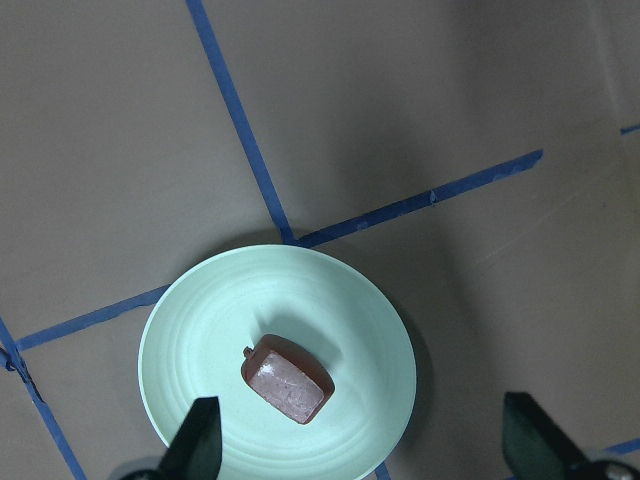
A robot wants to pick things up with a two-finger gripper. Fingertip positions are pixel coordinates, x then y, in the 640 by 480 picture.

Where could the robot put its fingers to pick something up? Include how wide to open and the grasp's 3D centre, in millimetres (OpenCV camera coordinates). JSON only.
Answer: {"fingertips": [[257, 398], [319, 326]], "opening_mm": 73, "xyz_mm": [-25, 88, 335]}

